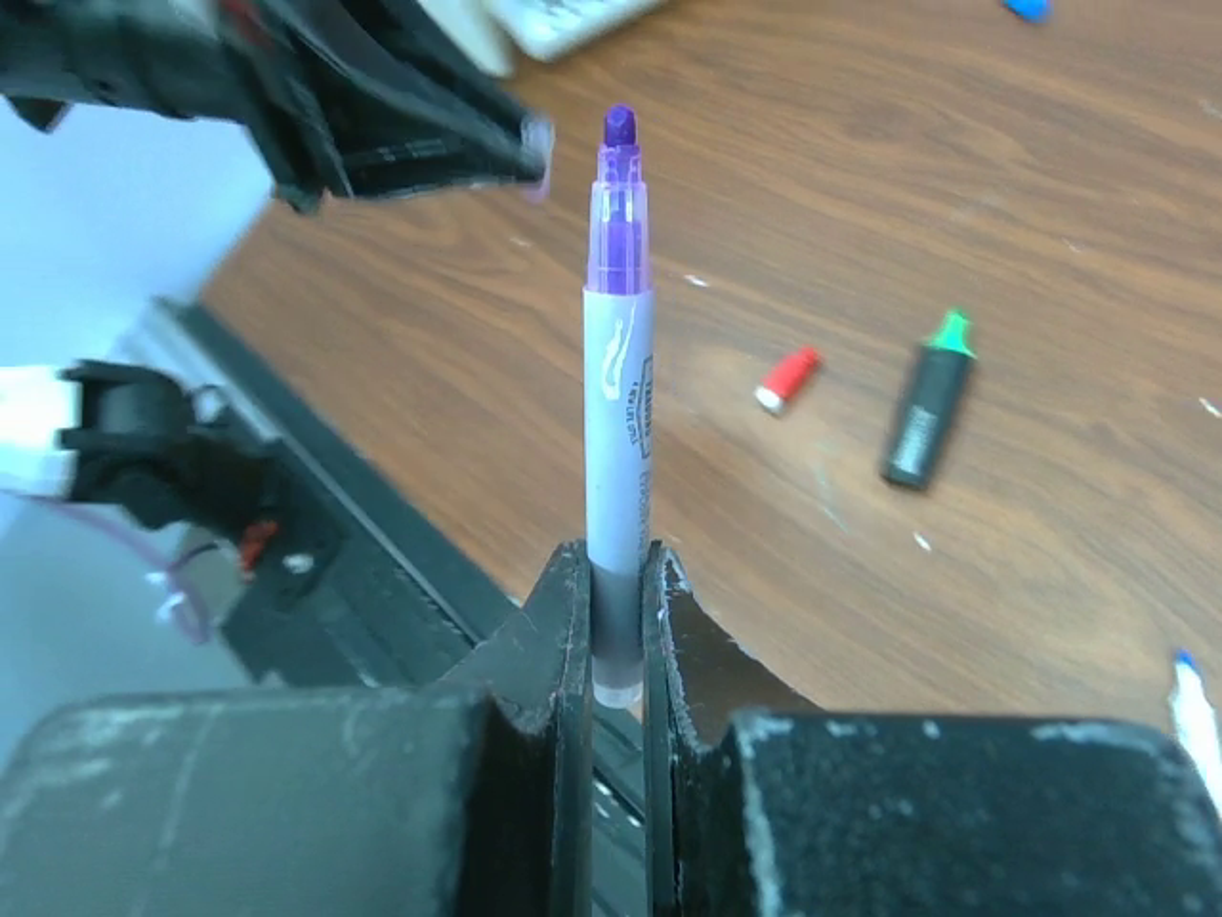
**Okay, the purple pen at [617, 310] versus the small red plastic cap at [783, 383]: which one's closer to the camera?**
the purple pen

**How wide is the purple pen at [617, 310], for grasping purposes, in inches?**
0.4 inches

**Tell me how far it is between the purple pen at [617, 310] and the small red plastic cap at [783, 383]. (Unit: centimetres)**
31.8 centimetres

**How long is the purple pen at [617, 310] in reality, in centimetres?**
10.0 centimetres

